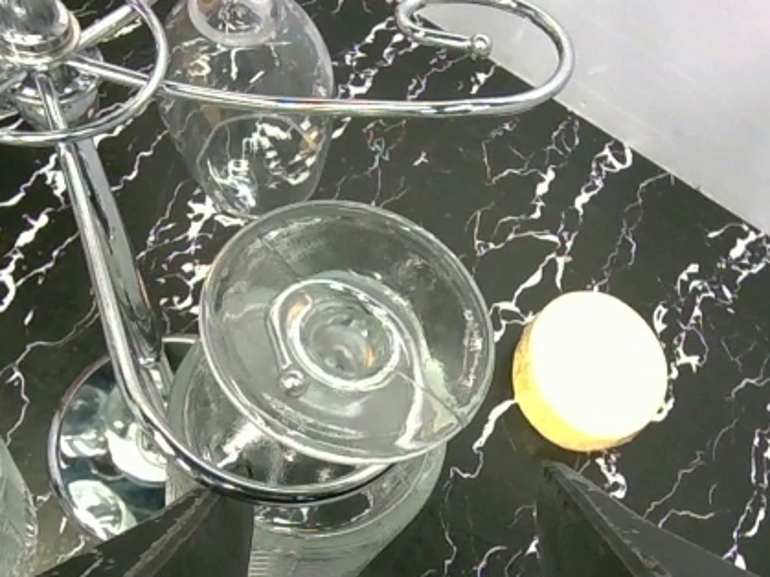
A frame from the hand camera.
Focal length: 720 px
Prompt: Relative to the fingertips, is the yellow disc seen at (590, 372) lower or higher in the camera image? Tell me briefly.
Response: The yellow disc seen at (590, 372) is higher in the camera image.

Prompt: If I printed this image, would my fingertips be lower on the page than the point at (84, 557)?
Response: No.

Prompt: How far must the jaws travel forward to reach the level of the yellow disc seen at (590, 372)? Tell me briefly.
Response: Approx. 0.241 meters.

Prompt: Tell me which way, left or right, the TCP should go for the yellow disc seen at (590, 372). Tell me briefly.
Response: Right, as far as I can tell.

